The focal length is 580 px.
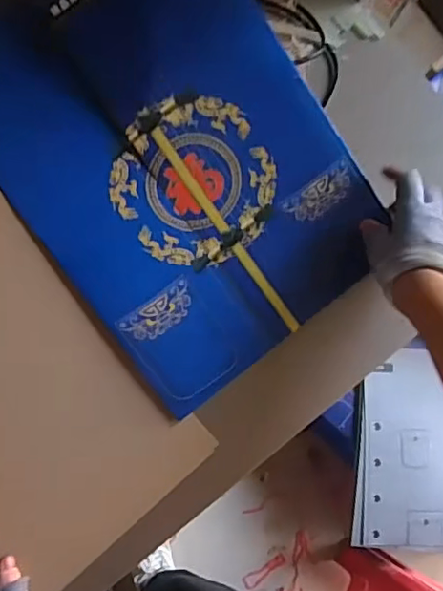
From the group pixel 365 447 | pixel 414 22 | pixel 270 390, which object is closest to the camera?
pixel 270 390

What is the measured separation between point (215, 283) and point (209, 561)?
0.837 meters

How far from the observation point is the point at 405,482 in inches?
42.28

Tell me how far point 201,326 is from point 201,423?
9.0cm

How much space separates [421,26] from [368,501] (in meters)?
1.194

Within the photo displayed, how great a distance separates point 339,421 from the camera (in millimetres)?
1100

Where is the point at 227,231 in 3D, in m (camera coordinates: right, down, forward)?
(0.006, -0.057, 0.556)

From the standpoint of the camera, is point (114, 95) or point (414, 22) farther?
point (414, 22)

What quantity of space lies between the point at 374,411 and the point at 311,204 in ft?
2.104

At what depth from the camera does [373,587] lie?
103.0 cm

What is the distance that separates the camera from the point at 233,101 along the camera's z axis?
0.561m

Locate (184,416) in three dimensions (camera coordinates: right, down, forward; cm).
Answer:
(-3.3, 11.1, 51.3)

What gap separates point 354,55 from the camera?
643 millimetres

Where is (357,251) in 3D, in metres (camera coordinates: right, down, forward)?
(0.130, -0.039, 0.569)

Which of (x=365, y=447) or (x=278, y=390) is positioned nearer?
(x=278, y=390)

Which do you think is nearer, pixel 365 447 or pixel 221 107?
pixel 221 107

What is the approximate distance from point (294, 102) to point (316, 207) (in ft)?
0.318

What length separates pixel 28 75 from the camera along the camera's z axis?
536mm

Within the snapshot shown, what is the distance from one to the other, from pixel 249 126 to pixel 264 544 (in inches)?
36.64

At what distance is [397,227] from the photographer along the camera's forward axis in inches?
20.76

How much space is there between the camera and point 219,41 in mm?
561

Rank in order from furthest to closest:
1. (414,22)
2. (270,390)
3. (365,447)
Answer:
(414,22)
(365,447)
(270,390)

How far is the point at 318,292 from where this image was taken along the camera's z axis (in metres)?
0.564
